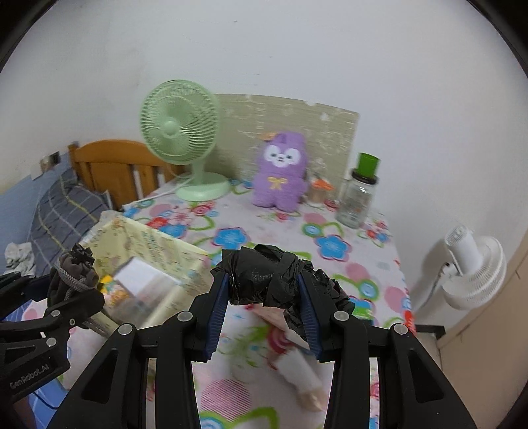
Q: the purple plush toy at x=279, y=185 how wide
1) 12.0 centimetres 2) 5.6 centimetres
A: 1
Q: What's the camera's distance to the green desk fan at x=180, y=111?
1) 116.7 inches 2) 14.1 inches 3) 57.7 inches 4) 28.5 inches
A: 2
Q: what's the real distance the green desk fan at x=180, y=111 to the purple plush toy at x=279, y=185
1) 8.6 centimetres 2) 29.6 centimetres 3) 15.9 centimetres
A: 2
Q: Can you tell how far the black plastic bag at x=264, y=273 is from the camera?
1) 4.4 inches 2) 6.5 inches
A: 1
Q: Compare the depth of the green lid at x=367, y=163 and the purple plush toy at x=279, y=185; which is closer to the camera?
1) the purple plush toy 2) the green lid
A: 2
